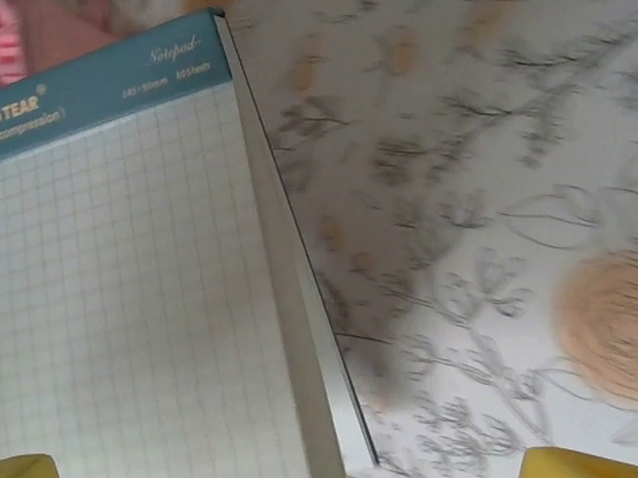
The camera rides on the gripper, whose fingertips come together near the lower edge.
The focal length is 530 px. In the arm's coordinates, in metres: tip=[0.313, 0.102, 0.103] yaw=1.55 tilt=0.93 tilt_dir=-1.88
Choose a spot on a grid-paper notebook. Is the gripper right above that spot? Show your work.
Grid-paper notebook: at (131, 324)
Going straight down, the gripper lands at: (541, 357)
Error right in the picture: about -0.044 m
Error up in the picture: about 0.020 m
Picture right, in the arm's axes = (cos(yaw), sin(yaw)) = (cos(1.55), sin(1.55)) = (0.021, 1.000)
Picture up, in the arm's axes = (-sin(yaw), cos(yaw)) = (-1.000, 0.021)
Move = error right * picture right + error up * picture up = -0.044 * (0.021, 1.000) + 0.020 * (-1.000, 0.021) = (-0.021, -0.044) m
Goal = tip + move = (0.313, 0.102) + (-0.021, -0.044) = (0.292, 0.058) m
Length of the move = sqrt((-0.021)^2 + (-0.044)^2) = 0.049 m
Lined up (within 0.02 m)? 0.049 >= 0.02, so no
